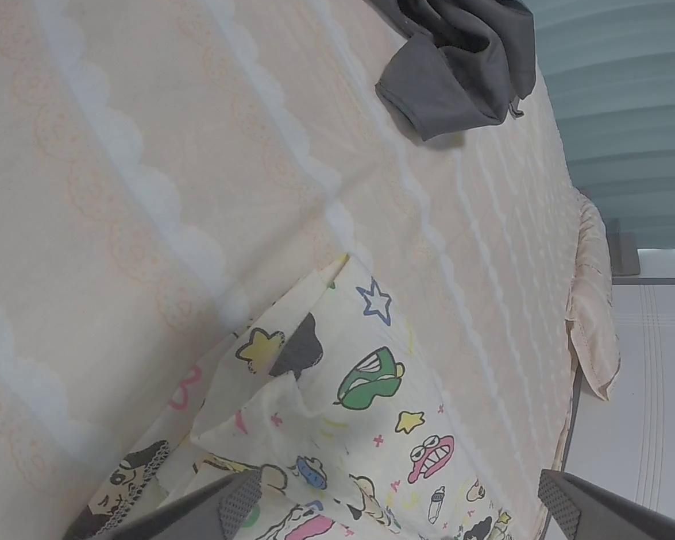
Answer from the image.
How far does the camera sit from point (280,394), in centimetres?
11.2 centimetres
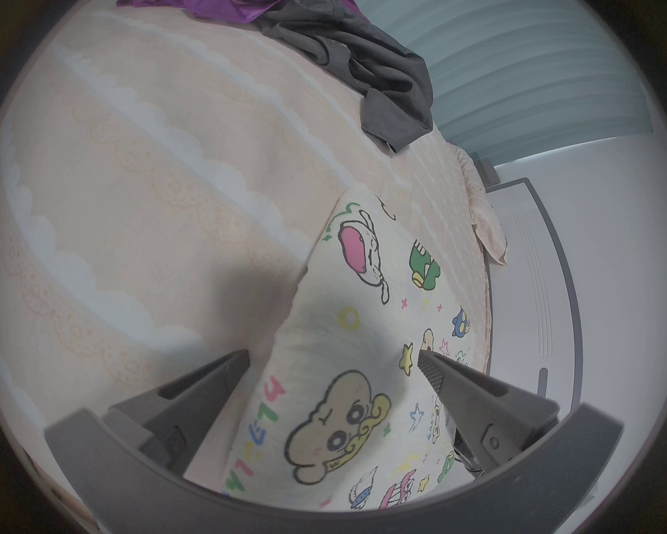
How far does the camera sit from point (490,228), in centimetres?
64.3 centimetres
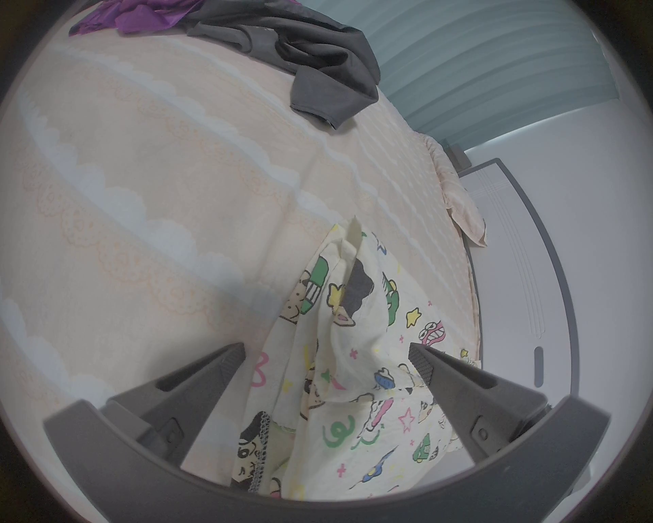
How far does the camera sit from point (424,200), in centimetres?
37.7 centimetres
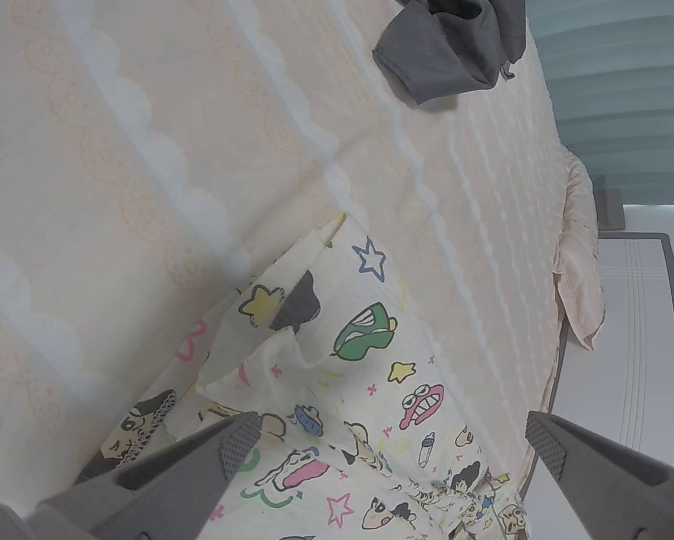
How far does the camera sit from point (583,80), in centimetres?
81.1 centimetres
